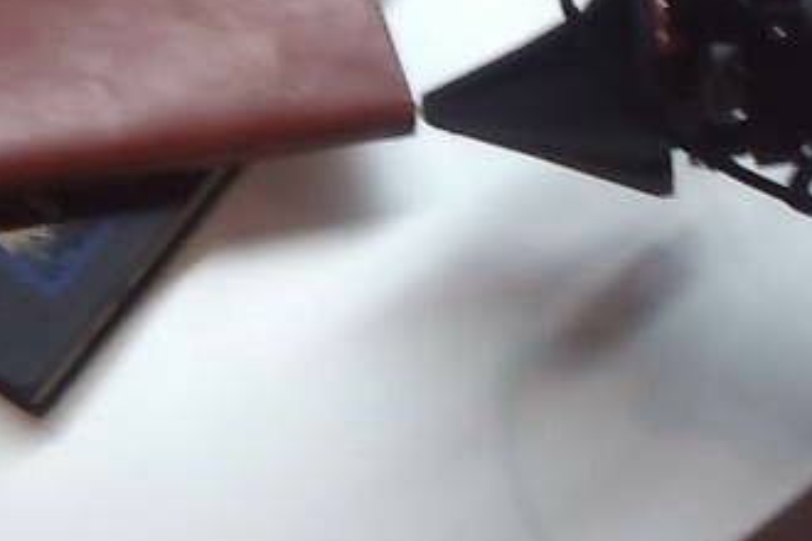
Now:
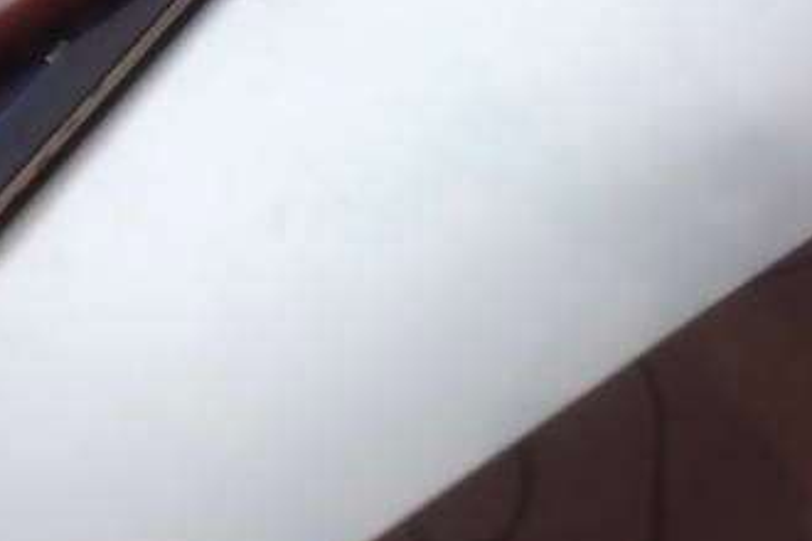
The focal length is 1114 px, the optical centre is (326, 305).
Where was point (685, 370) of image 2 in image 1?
hidden
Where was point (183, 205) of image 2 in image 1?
[268, 343]
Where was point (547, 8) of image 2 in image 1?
hidden
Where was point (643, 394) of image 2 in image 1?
hidden
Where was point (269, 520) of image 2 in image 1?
out of view
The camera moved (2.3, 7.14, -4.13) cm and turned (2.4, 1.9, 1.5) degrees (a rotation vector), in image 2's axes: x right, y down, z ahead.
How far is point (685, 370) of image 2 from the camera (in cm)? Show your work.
Same point in image 1: hidden, so can't triangulate
Depth by eye ≈ 130.7 cm
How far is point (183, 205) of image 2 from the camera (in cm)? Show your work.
Same point in image 1: (268, 343)
Lens distortion: small
With the camera's turn undone = (268, 343) rotated by (-2.4, -1.9, -1.5) degrees = (232, 392)
Shift in y = 392 - 205 = 187 px
Pixels from centre = 392 - 305 = 87 px
Depth = (focal length × move down - pixels from centre × move ahead) / shift = (1114 × 7.14 - 87 × (-4.13)) / 187 = (7953.96 - (-359.31)) / 187 = 8313.27 / 187 = 44.5 cm
